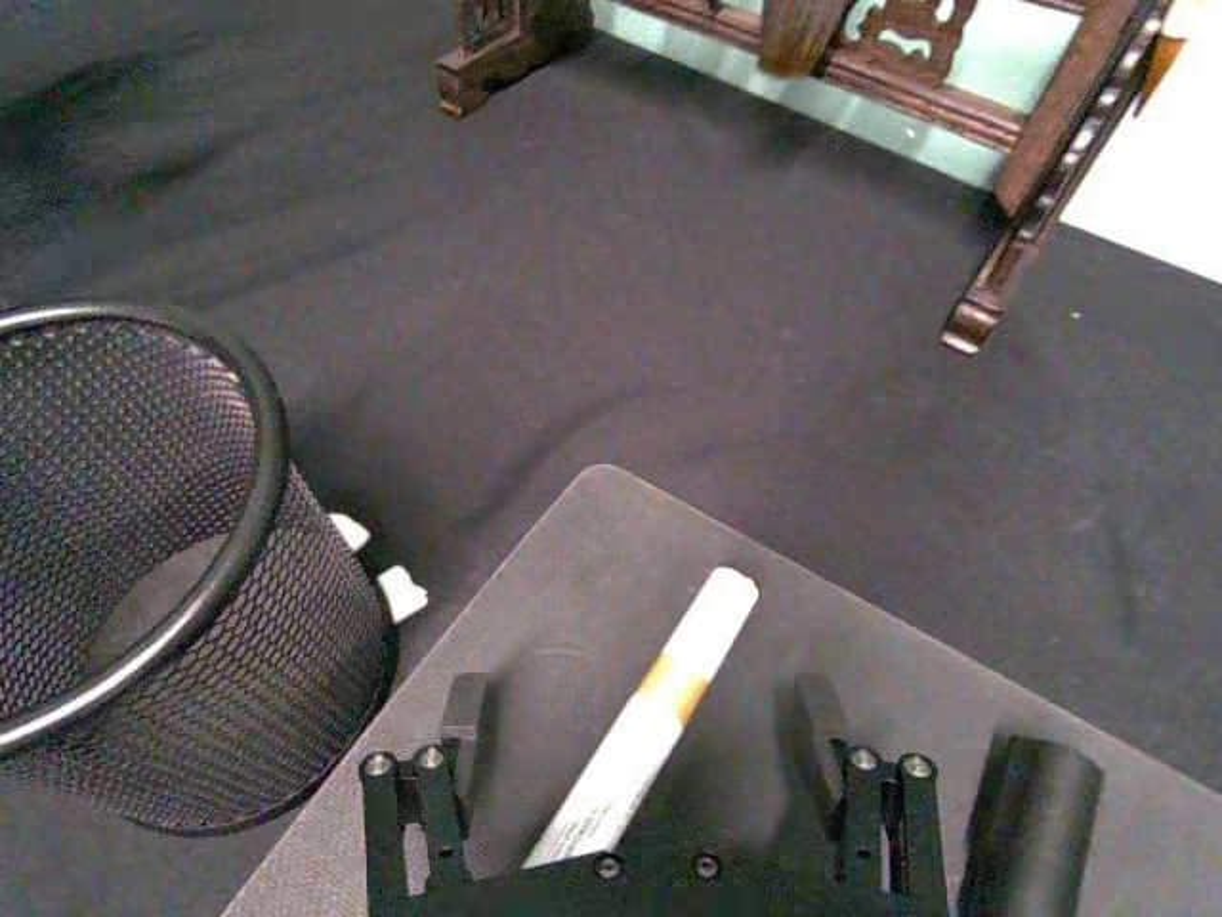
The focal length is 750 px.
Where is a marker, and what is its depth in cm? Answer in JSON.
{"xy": [657, 702], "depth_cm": 18.3}
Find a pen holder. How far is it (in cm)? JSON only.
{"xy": [191, 631], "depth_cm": 10.9}
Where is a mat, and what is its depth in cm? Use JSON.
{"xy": [556, 593], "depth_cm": 21.4}
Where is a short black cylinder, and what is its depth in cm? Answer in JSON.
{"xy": [1026, 824], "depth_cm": 16.7}
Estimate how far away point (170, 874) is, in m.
0.176
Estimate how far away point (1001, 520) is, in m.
0.233
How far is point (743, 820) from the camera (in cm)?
18.2
